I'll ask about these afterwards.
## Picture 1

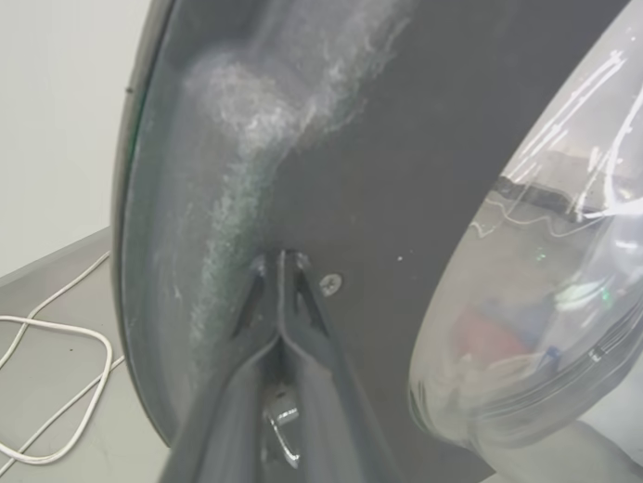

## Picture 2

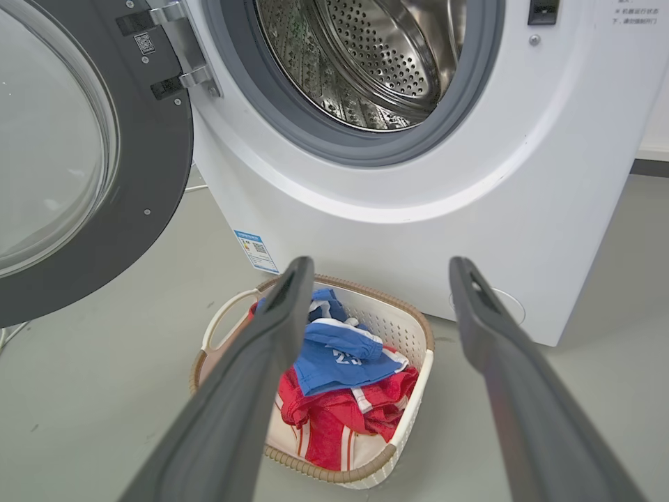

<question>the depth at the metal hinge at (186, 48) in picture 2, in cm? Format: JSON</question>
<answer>{"value_cm": 45.0}</answer>
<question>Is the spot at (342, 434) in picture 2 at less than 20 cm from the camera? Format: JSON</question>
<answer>{"value": false}</answer>
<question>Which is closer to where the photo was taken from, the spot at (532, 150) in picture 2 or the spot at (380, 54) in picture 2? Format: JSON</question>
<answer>{"value": "spot at (532, 150) in picture 2"}</answer>
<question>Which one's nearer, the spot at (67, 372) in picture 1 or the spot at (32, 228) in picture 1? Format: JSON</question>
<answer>{"value": "spot at (67, 372) in picture 1"}</answer>
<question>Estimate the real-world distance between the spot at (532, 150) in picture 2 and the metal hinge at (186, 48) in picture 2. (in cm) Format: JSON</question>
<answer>{"value_cm": 43.3}</answer>
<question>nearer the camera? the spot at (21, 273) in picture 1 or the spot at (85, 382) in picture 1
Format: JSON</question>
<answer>{"value": "spot at (85, 382) in picture 1"}</answer>
